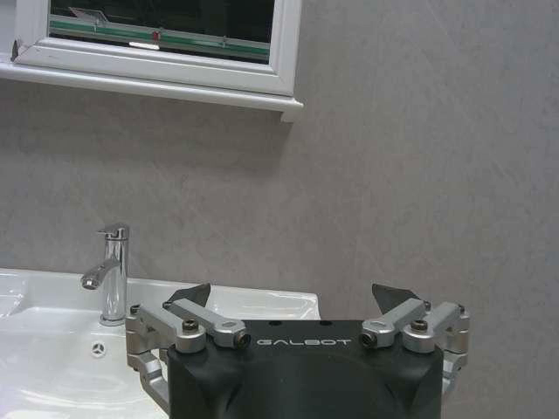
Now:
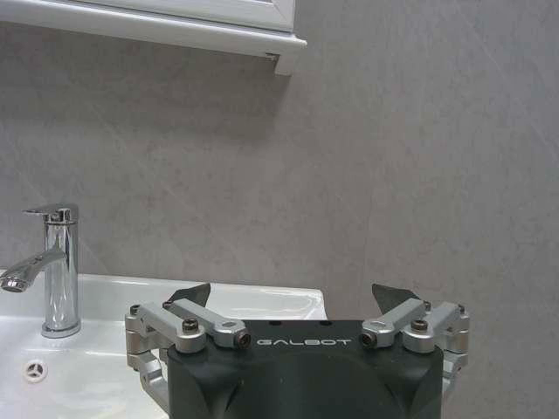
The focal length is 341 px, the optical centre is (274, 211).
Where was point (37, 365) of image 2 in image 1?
[99, 344]
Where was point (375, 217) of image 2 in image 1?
[361, 235]
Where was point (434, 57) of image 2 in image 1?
[410, 105]
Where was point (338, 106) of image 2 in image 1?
[331, 145]
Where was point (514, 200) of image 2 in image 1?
[479, 221]
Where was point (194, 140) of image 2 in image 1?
[216, 173]
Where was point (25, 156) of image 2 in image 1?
[87, 186]
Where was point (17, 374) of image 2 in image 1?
[86, 351]
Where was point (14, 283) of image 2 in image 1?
[90, 282]
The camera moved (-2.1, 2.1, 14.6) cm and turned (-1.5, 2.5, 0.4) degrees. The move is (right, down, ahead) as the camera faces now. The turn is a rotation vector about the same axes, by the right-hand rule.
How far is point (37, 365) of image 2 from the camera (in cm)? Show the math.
Match in image 1: (99, 344)
Lens distortion: small
With the camera's turn undone = (99, 344) rotated by (1.5, -2.5, -0.4) degrees = (83, 338)
Parallax in x = 83 - 37 = 46 px
Pixels from centre = 83 - 274 = -191 px
Depth = (focal length · move right - pixels from centre · move ahead) / parallax = (341 · (-2.1) - (-191) · 14.6) / 46 = (-716.1 - (-2788.6)) / 46 = 2072.5 / 46 = 45.1 cm
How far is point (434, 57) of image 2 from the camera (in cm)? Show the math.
Match in image 1: (410, 105)
Lens distortion: small
With the camera's turn undone = (410, 105) rotated by (1.5, -2.5, -0.4) degrees = (393, 96)
Parallax in x = 393 - 434 = -41 px
Pixels from centre = 393 - 274 = 119 px
Depth = (focal length · move right - pixels from centre · move ahead) / parallax = (341 · (-2.1) - 119 · 14.6) / (-41) = (-716.1 - 1737.4) / (-41) = -2453.5 / (-41) = 59.8 cm
